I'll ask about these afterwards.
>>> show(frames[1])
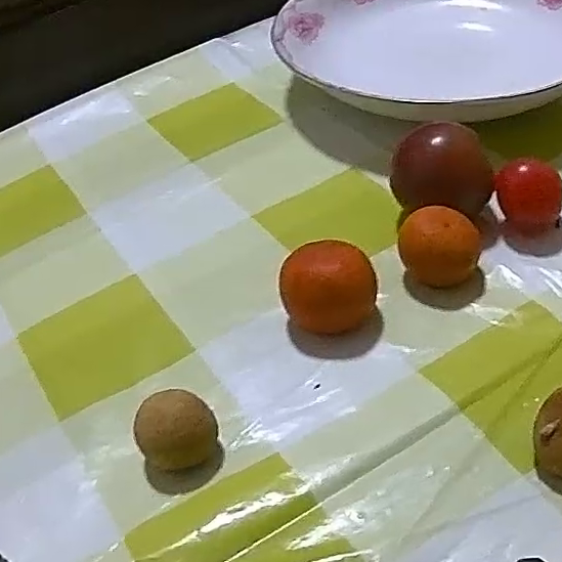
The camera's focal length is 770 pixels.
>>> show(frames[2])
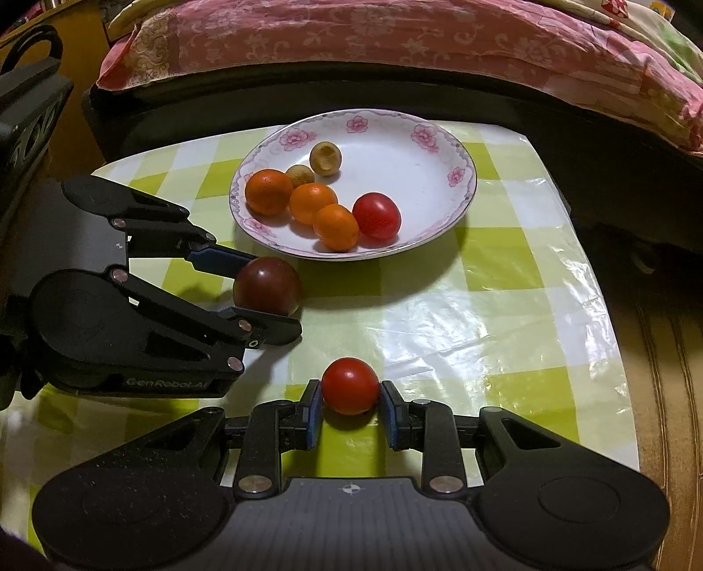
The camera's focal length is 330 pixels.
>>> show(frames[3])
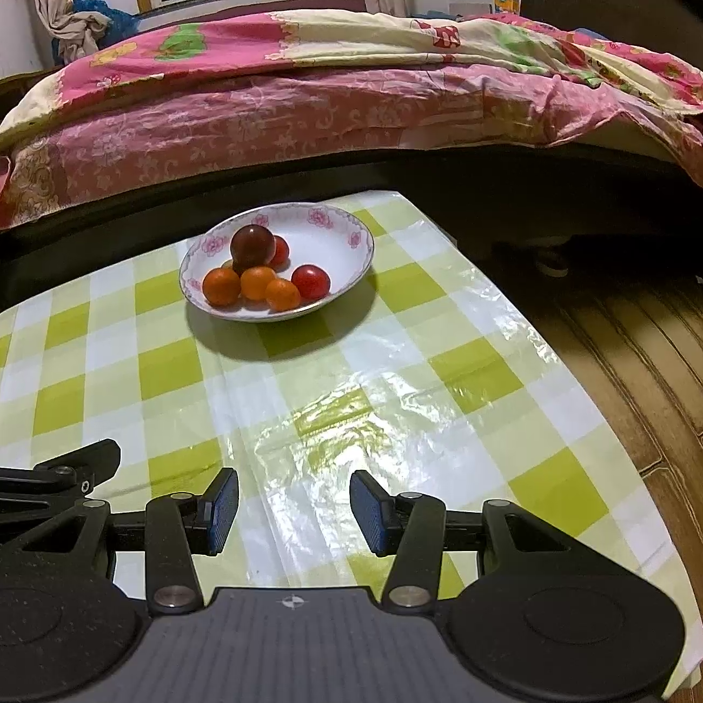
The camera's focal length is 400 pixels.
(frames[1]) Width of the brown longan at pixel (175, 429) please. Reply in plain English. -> Probably around 2.6 cm.
